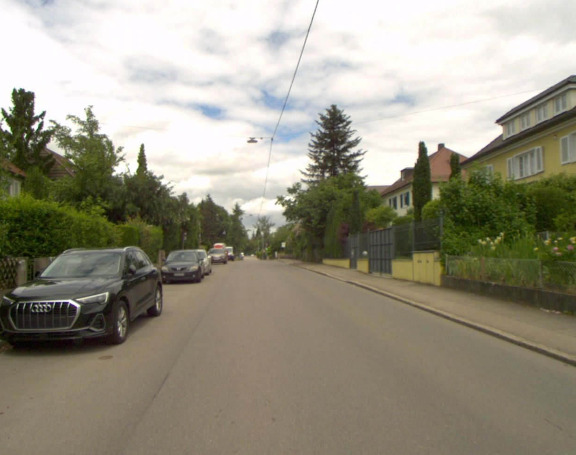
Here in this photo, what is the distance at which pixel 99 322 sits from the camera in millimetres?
5886

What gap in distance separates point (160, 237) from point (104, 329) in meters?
21.5

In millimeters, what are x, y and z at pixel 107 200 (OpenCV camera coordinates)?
(-12360, -1799, 27688)

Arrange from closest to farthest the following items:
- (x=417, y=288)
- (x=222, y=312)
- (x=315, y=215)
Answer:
(x=222, y=312), (x=417, y=288), (x=315, y=215)

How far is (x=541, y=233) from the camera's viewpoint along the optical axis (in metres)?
14.1

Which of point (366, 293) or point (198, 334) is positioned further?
point (366, 293)

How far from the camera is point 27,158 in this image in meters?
31.2

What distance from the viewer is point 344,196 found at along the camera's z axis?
32.7m

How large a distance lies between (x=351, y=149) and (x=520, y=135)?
32.5 meters

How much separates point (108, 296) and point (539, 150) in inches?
971

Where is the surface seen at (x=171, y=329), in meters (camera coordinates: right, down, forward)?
(-2.43, 2.09, 8.39)

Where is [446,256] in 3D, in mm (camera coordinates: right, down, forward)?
(4712, 919, 13482)

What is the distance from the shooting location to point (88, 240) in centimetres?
1470

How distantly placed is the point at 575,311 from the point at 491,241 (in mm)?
5451

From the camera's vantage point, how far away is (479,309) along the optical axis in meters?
9.96

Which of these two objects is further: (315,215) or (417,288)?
(315,215)

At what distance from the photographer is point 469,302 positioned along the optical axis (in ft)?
35.4

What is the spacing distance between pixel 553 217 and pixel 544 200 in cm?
58

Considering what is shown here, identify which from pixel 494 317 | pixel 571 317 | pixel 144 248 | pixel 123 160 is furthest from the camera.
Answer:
pixel 123 160

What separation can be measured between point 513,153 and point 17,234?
26350 millimetres

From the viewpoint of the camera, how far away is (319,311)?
10190 mm

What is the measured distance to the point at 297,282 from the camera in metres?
17.9

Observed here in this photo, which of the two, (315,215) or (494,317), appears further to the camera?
(315,215)
